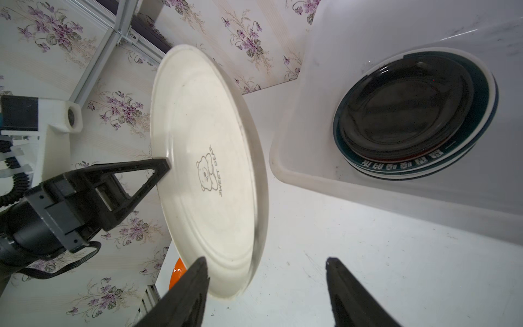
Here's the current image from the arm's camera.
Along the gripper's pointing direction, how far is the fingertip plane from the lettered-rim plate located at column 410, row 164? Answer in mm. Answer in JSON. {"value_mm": 134}
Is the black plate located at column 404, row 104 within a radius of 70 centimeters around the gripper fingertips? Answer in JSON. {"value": true}
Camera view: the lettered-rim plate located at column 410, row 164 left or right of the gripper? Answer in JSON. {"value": "right"}
